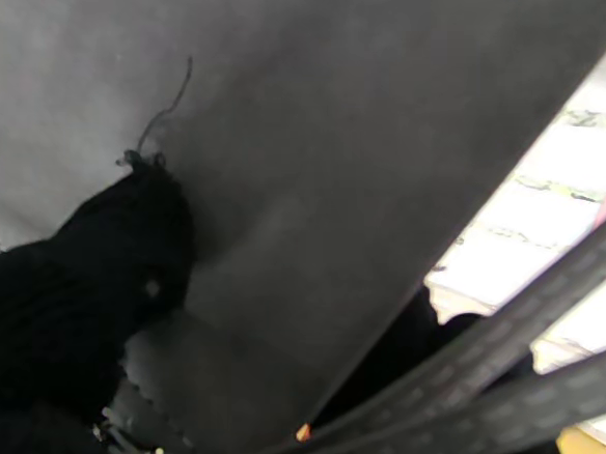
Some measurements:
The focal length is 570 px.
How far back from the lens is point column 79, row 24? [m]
It's 0.128m away.
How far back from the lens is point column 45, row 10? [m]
It's 0.128m away.
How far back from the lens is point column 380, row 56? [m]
It's 0.122m away.
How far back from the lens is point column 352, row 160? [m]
It's 0.121m away.
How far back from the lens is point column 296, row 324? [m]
It's 0.118m away.
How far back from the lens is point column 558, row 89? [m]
It's 0.119m away.
